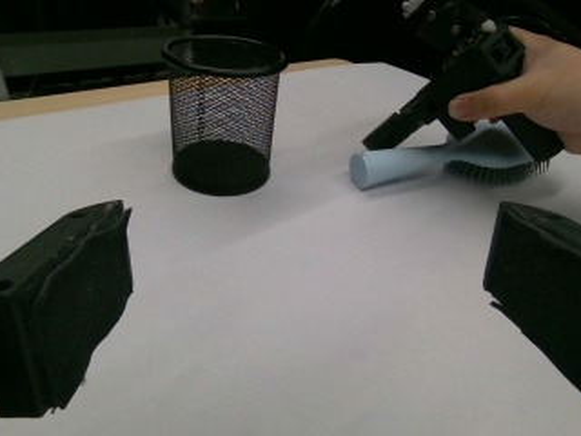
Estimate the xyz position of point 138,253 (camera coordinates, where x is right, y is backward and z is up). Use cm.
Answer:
(-9.7, -24.9, -2.3)

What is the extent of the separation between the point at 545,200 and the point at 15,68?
162.7 cm

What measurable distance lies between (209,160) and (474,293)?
206 millimetres

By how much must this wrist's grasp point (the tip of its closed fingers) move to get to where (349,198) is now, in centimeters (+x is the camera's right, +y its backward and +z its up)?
(4.2, -22.0, 1.8)

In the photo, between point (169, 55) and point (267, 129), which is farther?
point (267, 129)

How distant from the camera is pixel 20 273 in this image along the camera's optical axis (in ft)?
0.198

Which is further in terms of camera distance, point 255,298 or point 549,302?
point 255,298

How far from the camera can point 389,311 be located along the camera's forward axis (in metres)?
0.239

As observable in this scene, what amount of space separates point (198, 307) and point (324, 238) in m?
0.105

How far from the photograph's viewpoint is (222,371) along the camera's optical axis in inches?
7.61

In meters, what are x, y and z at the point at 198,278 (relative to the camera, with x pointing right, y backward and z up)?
(-0.056, -0.240, -0.037)

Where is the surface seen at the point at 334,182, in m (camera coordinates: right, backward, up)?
(0.039, -0.349, 0.031)

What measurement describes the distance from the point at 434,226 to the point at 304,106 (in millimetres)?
237

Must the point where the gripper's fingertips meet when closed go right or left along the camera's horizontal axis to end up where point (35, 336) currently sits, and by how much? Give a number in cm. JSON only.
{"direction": "left", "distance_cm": 4.7}

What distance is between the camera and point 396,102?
532 mm

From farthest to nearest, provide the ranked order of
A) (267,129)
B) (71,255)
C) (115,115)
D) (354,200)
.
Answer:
(115,115), (354,200), (267,129), (71,255)

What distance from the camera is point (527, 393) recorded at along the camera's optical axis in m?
0.206

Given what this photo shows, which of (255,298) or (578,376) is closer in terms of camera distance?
(578,376)

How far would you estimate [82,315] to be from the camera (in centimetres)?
7.2

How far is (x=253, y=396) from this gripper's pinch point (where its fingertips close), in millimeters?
114

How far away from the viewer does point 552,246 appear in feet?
0.260

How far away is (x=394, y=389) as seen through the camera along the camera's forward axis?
0.651ft

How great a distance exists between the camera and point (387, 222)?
0.312 meters

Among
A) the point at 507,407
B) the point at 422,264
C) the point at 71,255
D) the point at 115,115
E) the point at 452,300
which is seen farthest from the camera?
the point at 115,115

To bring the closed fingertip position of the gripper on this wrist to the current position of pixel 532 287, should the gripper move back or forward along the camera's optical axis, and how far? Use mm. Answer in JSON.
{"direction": "back", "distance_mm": 27}

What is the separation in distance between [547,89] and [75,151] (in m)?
0.368
